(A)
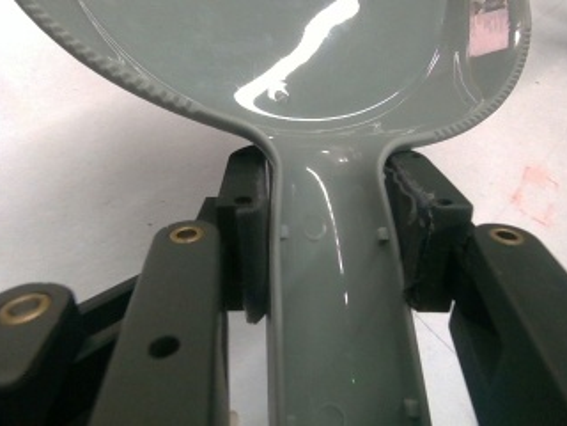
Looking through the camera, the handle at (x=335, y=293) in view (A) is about 8.7 cm away.
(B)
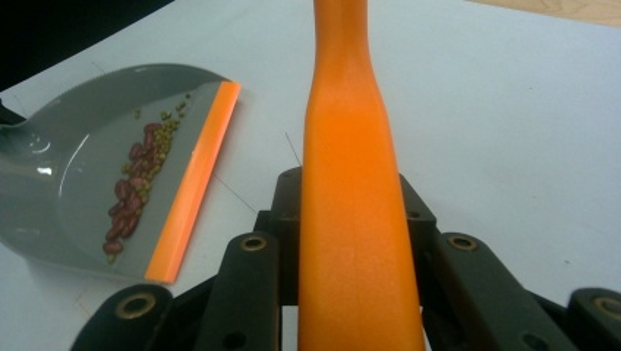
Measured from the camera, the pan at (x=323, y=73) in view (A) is 13.7 cm away.
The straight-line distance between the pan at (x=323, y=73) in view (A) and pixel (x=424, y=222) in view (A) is 7.8 cm.
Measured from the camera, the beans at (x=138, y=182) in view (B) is 24.3 cm away.
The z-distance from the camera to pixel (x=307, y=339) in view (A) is 8.2 cm.
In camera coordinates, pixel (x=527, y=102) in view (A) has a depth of 29.9 cm.
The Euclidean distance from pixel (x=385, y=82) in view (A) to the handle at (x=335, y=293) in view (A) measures 8.9 cm.
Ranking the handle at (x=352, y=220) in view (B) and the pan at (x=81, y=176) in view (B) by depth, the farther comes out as the pan.
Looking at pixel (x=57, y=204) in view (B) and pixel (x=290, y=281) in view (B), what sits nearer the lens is pixel (x=290, y=281) in view (B).
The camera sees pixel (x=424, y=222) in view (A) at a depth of 8.1 cm.
